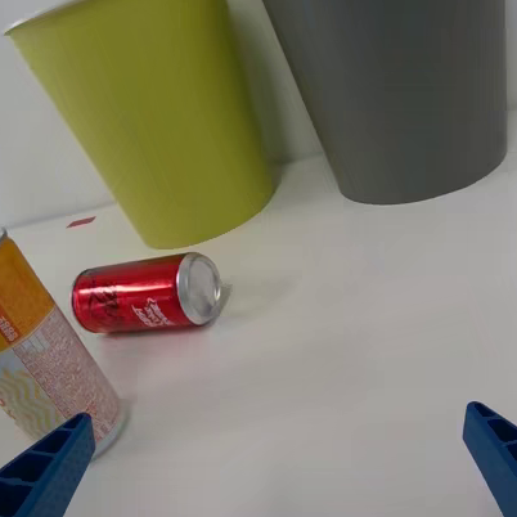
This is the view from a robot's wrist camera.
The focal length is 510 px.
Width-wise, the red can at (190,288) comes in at 1.9 in.
